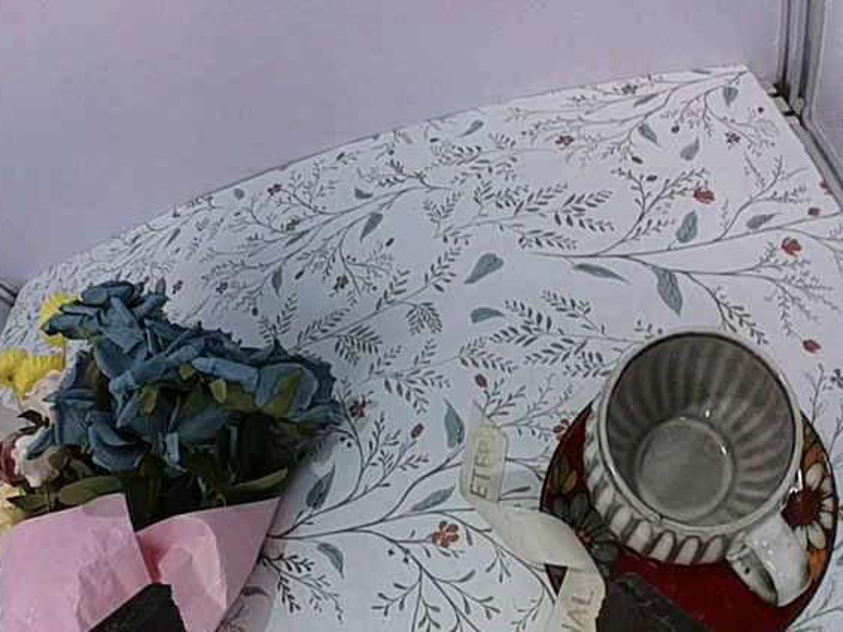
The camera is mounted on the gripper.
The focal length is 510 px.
Does the left half of the photo contain more or less of the red patterned dish at pixel (x=708, y=592) than the right half?
Answer: less
If the red patterned dish at pixel (x=708, y=592) were pushed a little toward the left edge of the frame, would it get farther from the centre?
Answer: no
